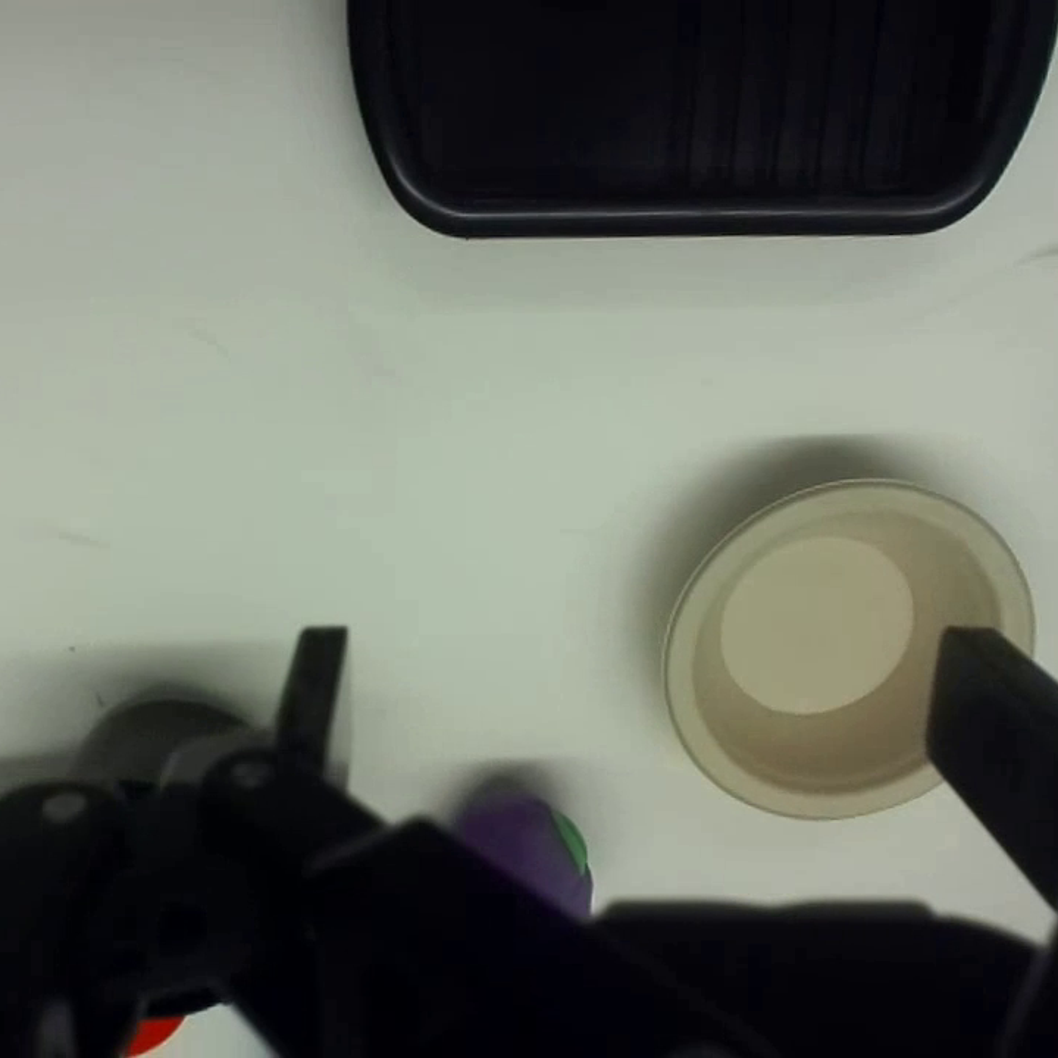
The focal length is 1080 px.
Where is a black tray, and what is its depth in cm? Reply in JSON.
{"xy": [572, 115], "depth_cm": 42.1}
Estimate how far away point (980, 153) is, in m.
0.413
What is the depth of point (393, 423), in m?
0.463
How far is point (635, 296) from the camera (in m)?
0.449
